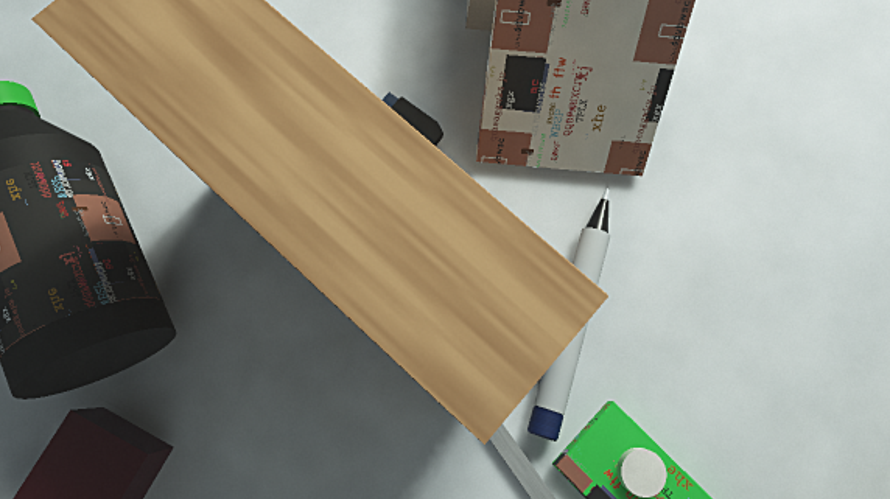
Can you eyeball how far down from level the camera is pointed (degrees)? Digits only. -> 77
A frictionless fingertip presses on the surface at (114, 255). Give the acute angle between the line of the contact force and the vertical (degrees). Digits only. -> 61
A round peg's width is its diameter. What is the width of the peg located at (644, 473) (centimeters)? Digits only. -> 2.1
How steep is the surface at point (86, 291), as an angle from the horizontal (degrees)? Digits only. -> 32
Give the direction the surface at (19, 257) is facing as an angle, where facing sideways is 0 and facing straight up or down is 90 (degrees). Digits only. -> 89
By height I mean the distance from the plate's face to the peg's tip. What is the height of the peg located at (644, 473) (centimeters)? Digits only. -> 0.6
